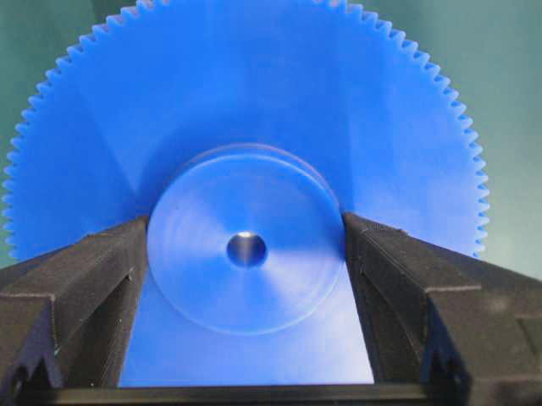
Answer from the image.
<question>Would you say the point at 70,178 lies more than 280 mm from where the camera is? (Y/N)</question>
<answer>N</answer>
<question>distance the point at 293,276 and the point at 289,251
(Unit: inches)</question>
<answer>It's about 0.3 in.</answer>
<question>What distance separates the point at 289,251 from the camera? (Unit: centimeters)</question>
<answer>17.6 cm, roughly.</answer>
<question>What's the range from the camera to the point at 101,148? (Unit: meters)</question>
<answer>That's 0.181 m.</answer>
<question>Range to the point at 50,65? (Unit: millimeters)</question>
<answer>That's 286 mm.</answer>
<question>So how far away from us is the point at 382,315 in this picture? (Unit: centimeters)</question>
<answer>It's 13.4 cm away.</answer>
